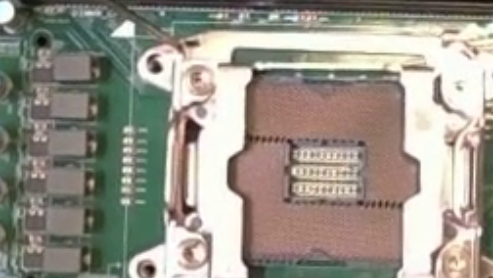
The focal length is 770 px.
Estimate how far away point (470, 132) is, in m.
0.206
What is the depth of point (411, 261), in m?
0.204
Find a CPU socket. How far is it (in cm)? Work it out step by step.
Position in the image: (323, 181)
Endpoints: (167, 169), (480, 178)
Apparent span = sqrt((480 - 167)^2 + (178 - 169)^2) = 313 px
Real span ≈ 8.3 cm
Depth = focal length * real span / apparent span = 770 * 8.3 / 313 = 20.4 cm
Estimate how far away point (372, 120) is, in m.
0.209
